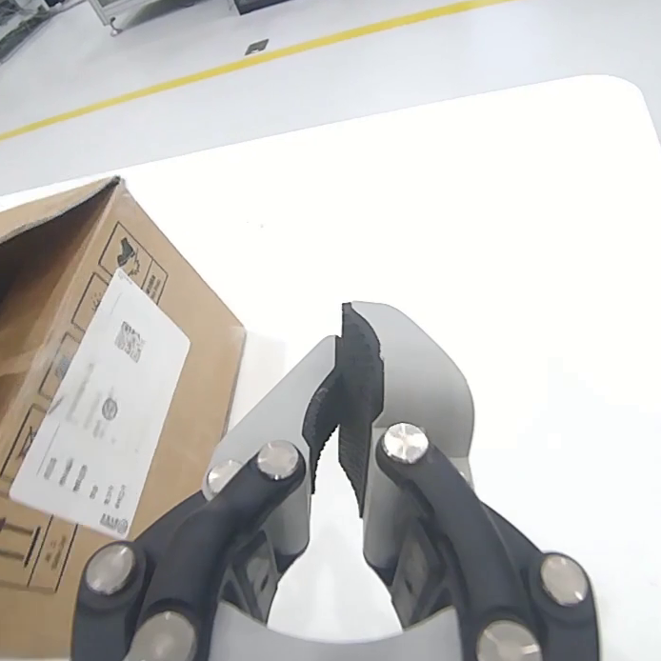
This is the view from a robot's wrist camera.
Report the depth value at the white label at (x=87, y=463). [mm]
220 mm

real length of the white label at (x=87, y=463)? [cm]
12.1 cm

